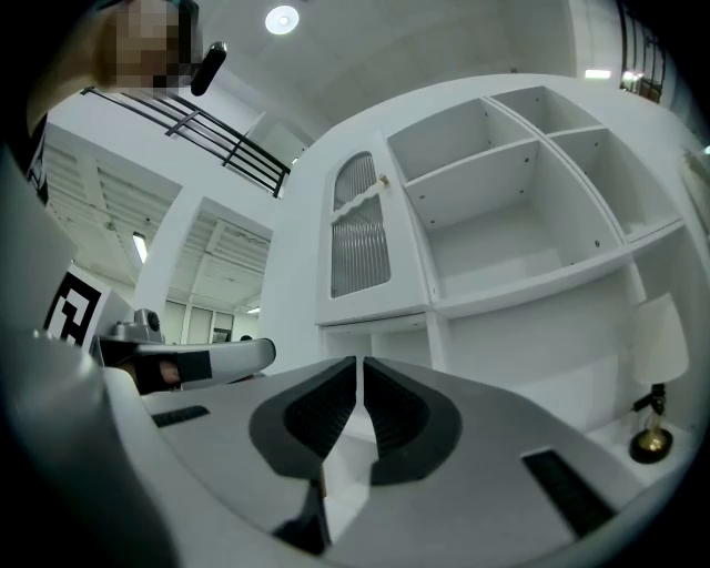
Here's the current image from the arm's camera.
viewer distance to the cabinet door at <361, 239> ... 423 mm.
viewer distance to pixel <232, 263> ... 2488 mm.
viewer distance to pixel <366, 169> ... 492 mm.
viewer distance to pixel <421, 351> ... 479 mm.
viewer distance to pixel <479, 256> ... 443 mm.
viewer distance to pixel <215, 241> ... 1820 mm.
